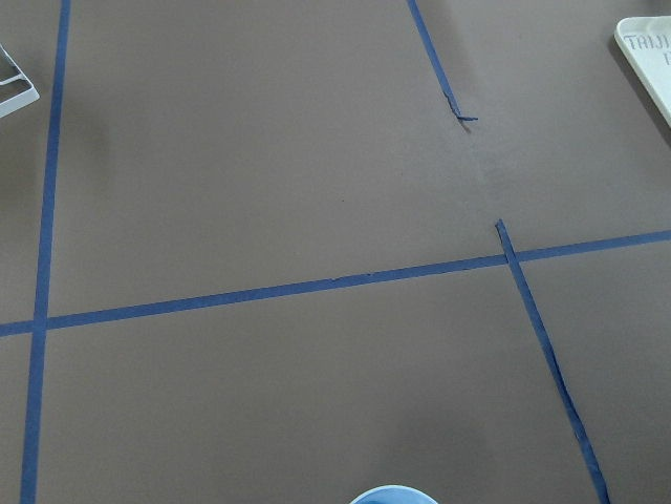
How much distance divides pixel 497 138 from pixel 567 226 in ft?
0.383

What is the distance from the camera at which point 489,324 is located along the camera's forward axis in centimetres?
41.6

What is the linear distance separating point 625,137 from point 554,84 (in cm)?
9.7

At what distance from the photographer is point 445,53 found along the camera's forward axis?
0.561 m

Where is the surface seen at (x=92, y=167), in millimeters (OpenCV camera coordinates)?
(-224, -80, 448)

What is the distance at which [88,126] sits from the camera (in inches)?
18.40

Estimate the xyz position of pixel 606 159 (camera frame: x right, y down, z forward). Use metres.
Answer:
(0.285, -0.101, 0.513)

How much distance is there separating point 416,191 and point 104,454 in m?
0.340

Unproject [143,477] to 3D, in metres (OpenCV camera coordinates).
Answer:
(-0.135, 0.155, 0.340)

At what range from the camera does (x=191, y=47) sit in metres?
0.527

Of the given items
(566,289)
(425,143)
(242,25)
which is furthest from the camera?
(242,25)

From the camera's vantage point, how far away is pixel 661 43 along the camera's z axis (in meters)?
0.606

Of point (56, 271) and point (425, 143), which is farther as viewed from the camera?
point (425, 143)

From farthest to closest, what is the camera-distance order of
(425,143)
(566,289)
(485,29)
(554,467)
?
(485,29), (425,143), (566,289), (554,467)

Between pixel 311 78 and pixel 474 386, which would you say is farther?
pixel 311 78

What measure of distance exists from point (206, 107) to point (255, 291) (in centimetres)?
20.7

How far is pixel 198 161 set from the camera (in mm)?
462

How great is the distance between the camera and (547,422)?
383 millimetres

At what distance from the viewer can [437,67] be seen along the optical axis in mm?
549

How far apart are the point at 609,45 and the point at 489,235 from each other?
337 mm

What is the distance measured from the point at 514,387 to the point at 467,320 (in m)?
0.064

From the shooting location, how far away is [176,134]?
47.3 cm

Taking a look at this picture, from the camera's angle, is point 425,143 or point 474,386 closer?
point 474,386
